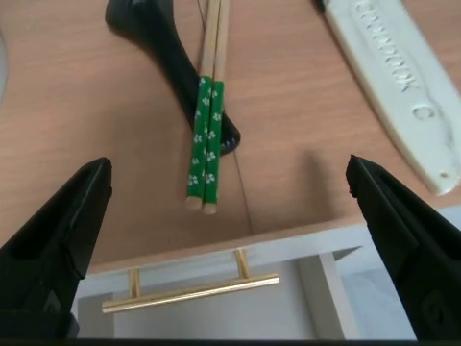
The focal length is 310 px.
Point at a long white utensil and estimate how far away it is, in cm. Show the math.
Pixel: (401, 86)
Edges: (371, 104), (440, 64)
Size in the image = sqrt((440 - 371)^2 + (104 - 64)^2) = 80 px
Actual size ≈ 4.7 cm
Distance = focal length * actual size / size in the image = 310 * 4.7 / 80 = 18.2 cm
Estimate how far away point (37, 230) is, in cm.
8.6
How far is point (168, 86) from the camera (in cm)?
20.2
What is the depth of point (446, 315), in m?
0.075
